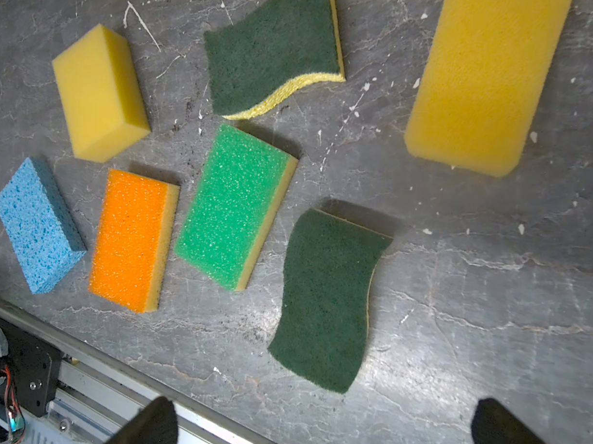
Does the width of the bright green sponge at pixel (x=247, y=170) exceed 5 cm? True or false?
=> true
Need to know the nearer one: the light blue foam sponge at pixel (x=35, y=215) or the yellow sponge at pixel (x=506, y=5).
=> I'd say the yellow sponge.
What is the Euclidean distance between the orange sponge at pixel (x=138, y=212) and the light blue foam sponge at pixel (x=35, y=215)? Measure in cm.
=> The distance is about 15.3 cm.
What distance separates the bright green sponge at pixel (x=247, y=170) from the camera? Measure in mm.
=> About 258 mm.
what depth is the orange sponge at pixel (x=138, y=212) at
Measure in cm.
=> About 29.7 cm.
